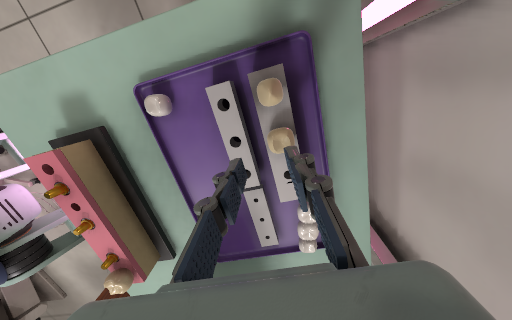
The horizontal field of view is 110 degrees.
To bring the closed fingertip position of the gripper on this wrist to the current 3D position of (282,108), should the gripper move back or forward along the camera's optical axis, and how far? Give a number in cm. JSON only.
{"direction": "forward", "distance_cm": 4.2}

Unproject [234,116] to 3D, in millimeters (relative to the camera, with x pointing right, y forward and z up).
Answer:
(-28, 232, 56)

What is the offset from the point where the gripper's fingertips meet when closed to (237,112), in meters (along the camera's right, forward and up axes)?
(-0.032, 0.060, 0.072)

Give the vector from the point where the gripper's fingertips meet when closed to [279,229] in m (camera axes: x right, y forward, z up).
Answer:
(0.035, 0.160, -0.116)

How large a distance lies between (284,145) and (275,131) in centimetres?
1.9

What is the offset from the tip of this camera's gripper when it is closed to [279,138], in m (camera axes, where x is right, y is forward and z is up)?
(0.018, 0.032, 0.035)

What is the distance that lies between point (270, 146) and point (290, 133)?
0.03 meters

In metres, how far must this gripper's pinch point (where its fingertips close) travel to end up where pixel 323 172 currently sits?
0.15

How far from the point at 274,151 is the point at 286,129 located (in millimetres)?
28

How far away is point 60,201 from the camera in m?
0.26

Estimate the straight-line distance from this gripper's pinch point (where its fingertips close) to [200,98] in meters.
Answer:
0.15

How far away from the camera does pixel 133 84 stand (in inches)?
10.01

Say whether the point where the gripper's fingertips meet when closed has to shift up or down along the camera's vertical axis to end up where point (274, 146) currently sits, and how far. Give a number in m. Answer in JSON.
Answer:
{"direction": "up", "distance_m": 0.026}

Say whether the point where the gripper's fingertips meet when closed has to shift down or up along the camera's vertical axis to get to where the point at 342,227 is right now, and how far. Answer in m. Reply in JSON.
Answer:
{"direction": "down", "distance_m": 0.019}

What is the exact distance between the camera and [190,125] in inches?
10.52

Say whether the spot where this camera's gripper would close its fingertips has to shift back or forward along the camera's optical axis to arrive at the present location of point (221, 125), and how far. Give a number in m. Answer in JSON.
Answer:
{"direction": "forward", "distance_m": 0.068}

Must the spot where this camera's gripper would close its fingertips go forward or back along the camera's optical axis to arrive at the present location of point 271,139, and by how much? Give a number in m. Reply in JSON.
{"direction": "forward", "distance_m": 0.031}

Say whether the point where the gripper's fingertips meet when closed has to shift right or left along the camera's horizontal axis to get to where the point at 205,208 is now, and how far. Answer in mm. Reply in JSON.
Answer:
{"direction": "left", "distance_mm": 40}

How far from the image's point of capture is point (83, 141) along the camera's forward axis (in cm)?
26.5

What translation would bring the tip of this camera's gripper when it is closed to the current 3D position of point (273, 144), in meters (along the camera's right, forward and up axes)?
(0.011, 0.031, 0.028)
